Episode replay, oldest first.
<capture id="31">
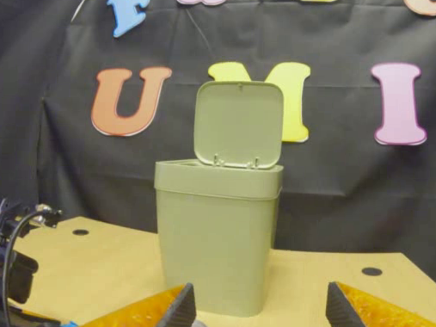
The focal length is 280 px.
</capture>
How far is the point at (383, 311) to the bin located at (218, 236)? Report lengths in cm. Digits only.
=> 33
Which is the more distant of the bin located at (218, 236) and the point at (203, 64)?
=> point at (203, 64)
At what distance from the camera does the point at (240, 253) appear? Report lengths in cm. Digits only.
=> 40
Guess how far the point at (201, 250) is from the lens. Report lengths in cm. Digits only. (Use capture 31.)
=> 42
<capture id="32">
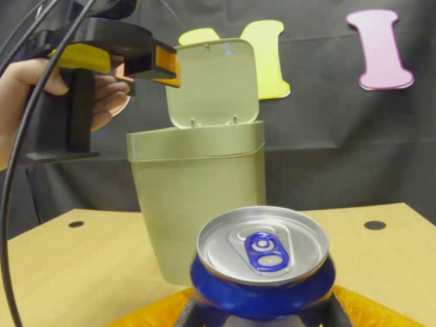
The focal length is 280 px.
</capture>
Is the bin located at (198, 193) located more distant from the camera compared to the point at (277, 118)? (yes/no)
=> no
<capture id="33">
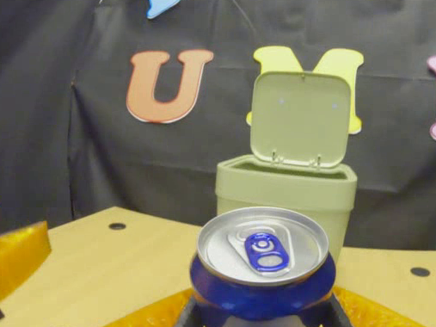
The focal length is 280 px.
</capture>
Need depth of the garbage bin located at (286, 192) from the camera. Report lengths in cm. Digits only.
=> 34
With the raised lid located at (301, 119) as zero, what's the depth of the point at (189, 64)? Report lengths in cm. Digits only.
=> 38
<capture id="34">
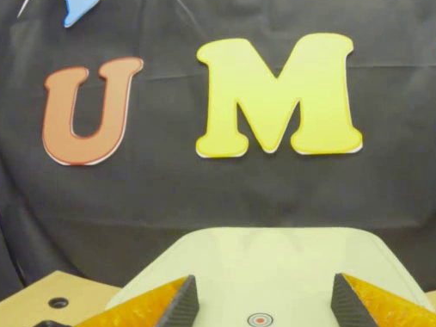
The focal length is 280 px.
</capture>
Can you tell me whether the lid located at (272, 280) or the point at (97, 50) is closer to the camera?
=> lid located at (272, 280)
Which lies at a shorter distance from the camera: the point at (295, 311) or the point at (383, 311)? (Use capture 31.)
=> point at (383, 311)
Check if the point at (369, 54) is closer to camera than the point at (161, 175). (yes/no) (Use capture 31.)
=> no
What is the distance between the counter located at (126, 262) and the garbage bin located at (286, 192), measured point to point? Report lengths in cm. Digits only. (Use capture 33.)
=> 46
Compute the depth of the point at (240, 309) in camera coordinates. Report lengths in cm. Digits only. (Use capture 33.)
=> 9
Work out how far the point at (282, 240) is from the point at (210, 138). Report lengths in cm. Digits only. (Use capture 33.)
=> 78
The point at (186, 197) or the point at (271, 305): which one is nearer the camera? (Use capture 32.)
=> point at (271, 305)
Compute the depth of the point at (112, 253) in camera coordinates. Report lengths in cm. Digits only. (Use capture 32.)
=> 57
